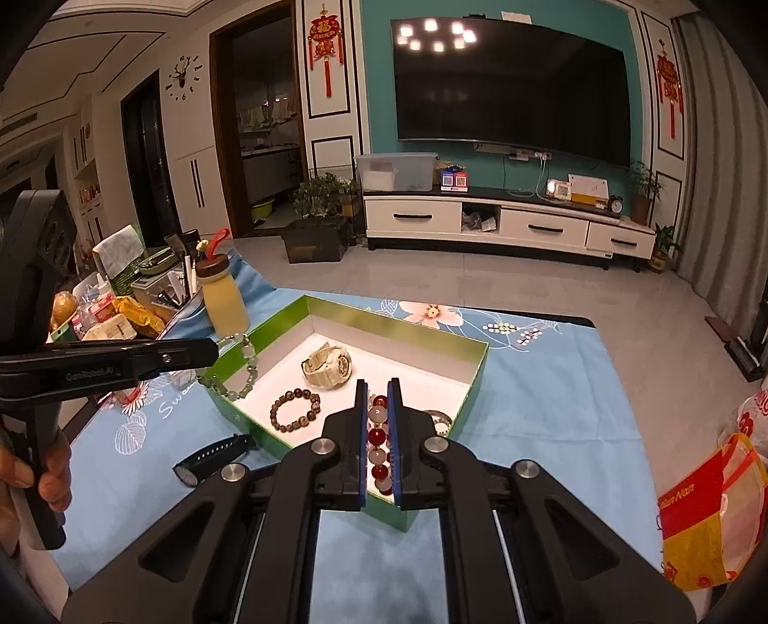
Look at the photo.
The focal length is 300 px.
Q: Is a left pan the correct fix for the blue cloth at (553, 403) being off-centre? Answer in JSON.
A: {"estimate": "no"}
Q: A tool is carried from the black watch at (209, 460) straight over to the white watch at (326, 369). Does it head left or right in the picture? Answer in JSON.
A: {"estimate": "right"}
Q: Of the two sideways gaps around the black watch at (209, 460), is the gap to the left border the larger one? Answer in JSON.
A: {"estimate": "no"}
